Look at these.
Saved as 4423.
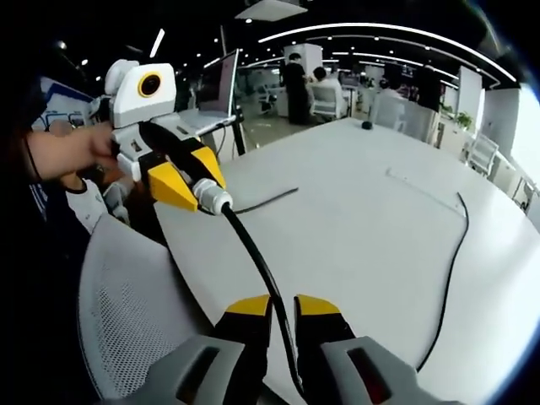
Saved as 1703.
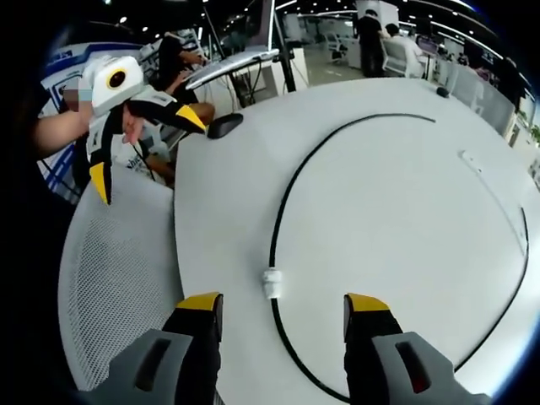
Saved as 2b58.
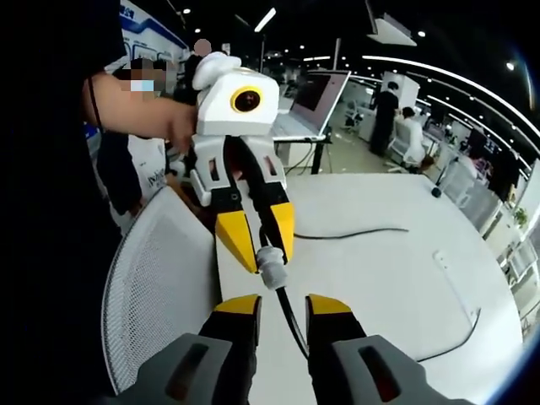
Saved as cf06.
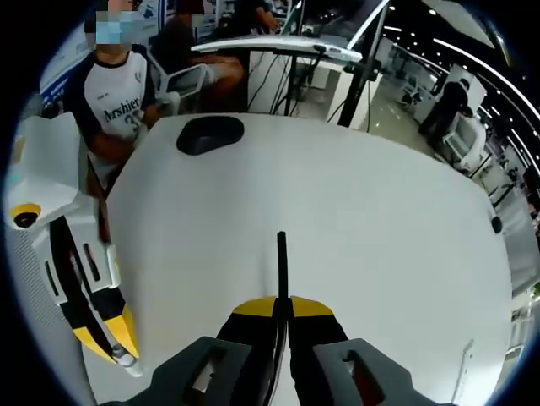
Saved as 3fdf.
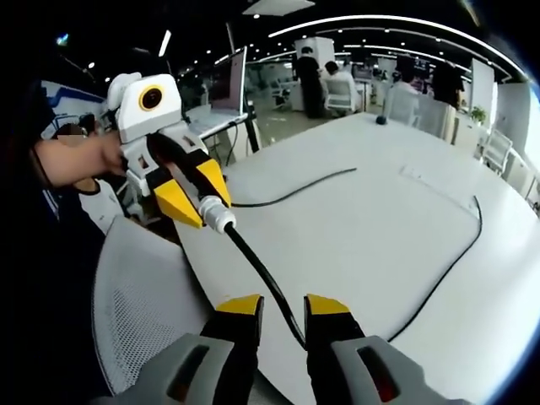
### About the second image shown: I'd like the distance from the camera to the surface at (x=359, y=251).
~0.183m

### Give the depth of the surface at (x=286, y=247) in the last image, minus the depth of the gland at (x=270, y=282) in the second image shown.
0.148m

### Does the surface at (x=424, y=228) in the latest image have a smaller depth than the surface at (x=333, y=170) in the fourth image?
no

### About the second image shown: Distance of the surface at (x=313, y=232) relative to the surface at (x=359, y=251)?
~0.060m

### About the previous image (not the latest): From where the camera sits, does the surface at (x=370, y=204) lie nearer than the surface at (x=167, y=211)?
no

